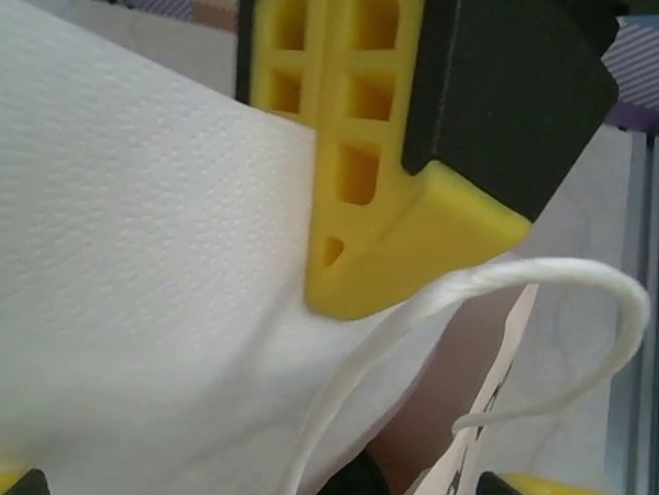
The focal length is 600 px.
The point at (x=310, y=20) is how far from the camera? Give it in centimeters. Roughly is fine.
10 cm
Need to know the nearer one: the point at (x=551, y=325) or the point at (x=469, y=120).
the point at (x=469, y=120)
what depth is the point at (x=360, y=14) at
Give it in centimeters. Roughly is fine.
10 cm
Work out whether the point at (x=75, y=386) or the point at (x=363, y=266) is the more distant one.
the point at (x=363, y=266)
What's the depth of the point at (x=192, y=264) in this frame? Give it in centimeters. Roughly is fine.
9 cm
